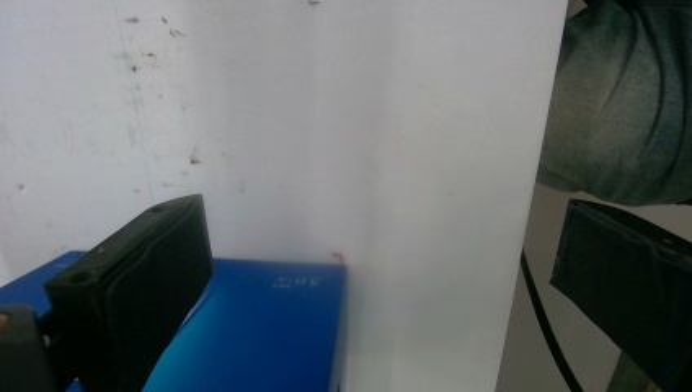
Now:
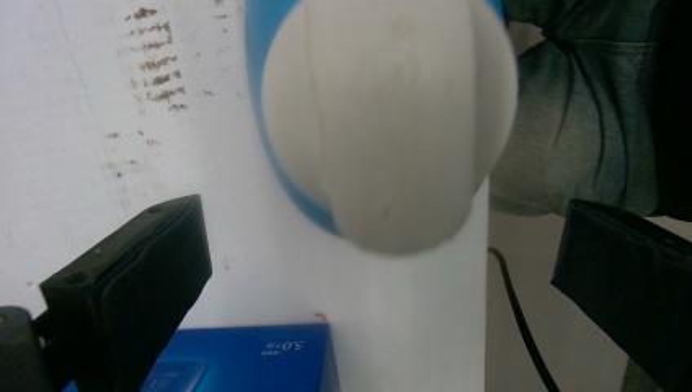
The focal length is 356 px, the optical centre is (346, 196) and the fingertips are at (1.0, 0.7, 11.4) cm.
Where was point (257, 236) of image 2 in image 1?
[279, 156]
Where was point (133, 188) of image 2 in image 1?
[148, 86]
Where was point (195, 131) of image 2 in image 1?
[226, 23]
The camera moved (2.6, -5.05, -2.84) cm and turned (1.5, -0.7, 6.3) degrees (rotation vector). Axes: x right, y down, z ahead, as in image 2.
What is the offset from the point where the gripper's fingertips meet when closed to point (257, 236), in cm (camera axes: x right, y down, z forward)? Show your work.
In image 1: (279, 156)
Lens distortion: small
Without the rotation = (279, 156) rotated by (-1.5, 0.7, -6.3) degrees = (280, 173)
Parallax in y = 173 - 236 = -63 px
Pixels from centre = 173 - 196 = -23 px
Depth = (focal length * move down - pixels from centre * move ahead) / parallax = (356 * (-5.05) - (-23) * (-2.84)) / (-63) = (-1797.8 - 65.32) / (-63) = -1863.12 / (-63) = 29.6 cm
Right of the camera = (x - centre x) * depth / focal length = (257 - 346) * 29.6 / 356 = -7.4 cm
Down from the camera = (y - centre y) * depth / focal length = (236 - 196) * 29.6 / 356 = 3.3 cm
From the fingertips = (right, down, depth) - fingertips = (-7.4, 3.3, 29.6) - (1.0, 0.7, 11.4) = (-8.4, 2.6, 18.2) cm
Would the fingertips close on that exact spot? no
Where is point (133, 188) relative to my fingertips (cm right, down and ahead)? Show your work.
In image 1: (148, 86)
Lens distortion: small
Without the rotation = (148, 86) rotated by (-1.5, 0.7, -6.3) degrees = (145, 119)
Parallax in y = 119 - 188 = -69 px
Pixels from centre = 119 - 196 = -77 px
Depth = (focal length * move down - pixels from centre * move ahead) / parallax = (356 * (-5.05) - (-77) * (-2.84)) / (-69) = (-1797.8 - 218.68) / (-69) = -2016.48 / (-69) = 29.2 cm
Right of the camera: about -17.6 cm
Down from the camera: about -0.7 cm
From the fingertips = (right, down, depth) - fingertips = (-17.6, -0.7, 29.2) - (1.0, 0.7, 11.4) = (-18.6, -1.4, 17.8) cm
Would the fingertips close on that exact spot? no
